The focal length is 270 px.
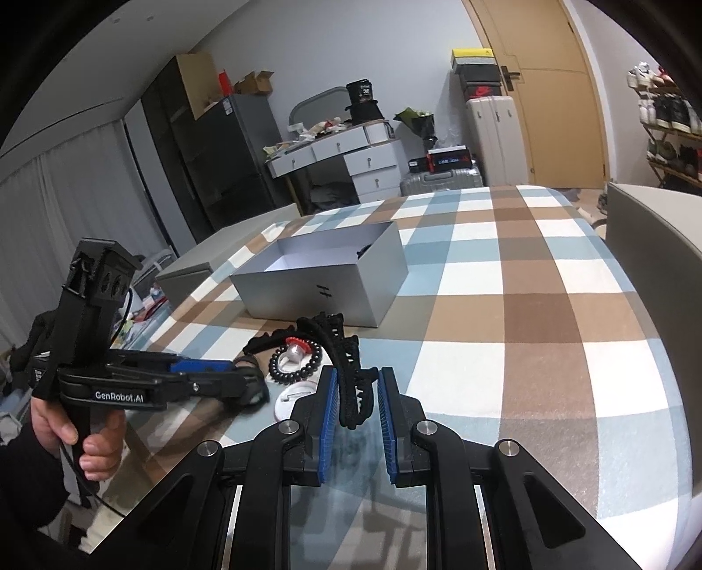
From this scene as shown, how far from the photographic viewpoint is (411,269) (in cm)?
30.8

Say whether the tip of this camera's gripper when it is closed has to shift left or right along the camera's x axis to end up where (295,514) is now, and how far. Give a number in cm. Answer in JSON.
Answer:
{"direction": "left", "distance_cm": 3.7}

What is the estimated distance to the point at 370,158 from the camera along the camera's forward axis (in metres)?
1.594

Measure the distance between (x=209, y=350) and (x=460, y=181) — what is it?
4.671 feet

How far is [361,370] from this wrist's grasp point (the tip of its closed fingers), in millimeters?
5

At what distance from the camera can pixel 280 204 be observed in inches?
80.33

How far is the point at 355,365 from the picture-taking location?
12.9 centimetres

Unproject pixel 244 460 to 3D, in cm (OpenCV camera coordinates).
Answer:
(-3.4, 4.6, 6.6)

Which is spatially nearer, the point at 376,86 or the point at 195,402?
the point at 195,402

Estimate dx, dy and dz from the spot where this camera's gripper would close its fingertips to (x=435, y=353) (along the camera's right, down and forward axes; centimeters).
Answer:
(5.6, 0.0, 6.4)

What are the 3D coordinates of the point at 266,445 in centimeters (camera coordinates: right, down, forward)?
(-2.7, 4.1, 6.9)

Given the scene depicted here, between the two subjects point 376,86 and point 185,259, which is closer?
point 185,259

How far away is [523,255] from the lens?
26.0 cm

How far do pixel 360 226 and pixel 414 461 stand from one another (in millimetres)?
263

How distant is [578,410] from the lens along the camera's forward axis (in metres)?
0.111

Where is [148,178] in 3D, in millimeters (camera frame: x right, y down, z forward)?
(-2473, -1483, 2190)

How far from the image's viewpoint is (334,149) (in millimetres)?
1591

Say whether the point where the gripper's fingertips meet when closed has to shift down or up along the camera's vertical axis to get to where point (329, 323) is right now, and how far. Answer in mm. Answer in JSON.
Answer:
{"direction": "up", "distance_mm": 25}

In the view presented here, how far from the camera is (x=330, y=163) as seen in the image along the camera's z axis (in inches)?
81.33

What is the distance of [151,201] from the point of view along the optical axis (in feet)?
7.735

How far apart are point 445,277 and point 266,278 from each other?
0.186 meters

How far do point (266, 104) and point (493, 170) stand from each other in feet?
6.495

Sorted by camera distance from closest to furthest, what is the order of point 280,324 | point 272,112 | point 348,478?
point 348,478 → point 280,324 → point 272,112

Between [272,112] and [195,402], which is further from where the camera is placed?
[272,112]

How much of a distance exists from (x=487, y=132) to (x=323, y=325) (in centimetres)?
164.4

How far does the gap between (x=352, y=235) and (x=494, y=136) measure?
149.9 centimetres

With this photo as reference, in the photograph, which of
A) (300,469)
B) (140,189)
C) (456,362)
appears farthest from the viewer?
(140,189)
